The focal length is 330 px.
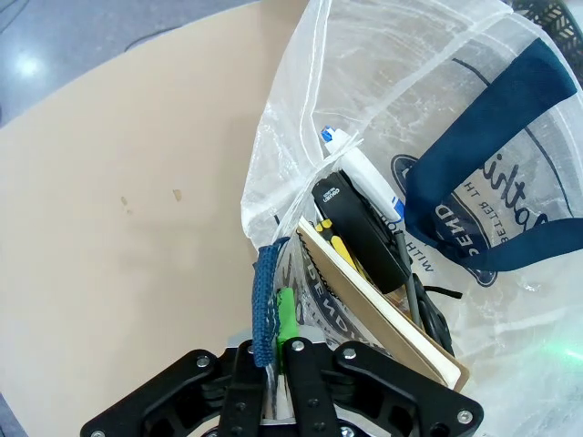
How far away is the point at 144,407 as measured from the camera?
3.00 inches

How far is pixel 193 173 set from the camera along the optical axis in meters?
0.329

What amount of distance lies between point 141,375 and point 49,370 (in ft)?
0.419

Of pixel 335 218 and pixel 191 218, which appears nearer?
pixel 335 218

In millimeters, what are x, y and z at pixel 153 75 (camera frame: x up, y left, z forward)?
(167, 156, 325)

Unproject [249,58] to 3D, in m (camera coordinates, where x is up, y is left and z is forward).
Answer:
(0.187, 0.048, 0.341)

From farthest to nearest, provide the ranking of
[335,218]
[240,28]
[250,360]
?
[240,28] → [335,218] → [250,360]

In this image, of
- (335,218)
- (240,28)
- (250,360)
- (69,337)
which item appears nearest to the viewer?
(250,360)

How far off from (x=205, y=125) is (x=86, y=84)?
0.537 ft

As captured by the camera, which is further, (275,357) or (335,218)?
(335,218)

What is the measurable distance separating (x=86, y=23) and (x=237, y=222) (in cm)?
151.3

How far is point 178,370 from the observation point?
0.307 feet

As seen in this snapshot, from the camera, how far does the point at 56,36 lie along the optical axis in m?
1.099

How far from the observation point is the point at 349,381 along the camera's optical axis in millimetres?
96

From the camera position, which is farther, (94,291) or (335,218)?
(94,291)

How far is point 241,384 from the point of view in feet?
0.286

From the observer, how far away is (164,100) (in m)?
0.327

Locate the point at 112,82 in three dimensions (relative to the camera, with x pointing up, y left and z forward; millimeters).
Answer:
(162, 206, 318)

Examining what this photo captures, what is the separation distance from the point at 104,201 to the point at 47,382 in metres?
0.241

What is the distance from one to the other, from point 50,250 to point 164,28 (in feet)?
4.130

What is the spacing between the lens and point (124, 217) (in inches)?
12.48

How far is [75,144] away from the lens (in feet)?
1.018

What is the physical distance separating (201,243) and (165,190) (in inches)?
2.64
